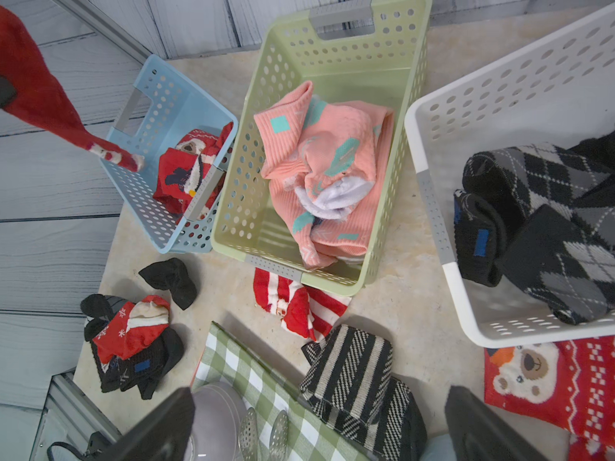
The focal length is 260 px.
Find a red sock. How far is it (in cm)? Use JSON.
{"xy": [138, 324], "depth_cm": 44.0}
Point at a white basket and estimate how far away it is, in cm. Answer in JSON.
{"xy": [609, 72], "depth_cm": 24.3}
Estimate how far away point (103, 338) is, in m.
0.444
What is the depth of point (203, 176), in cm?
39.9
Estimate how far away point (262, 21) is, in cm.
43.0
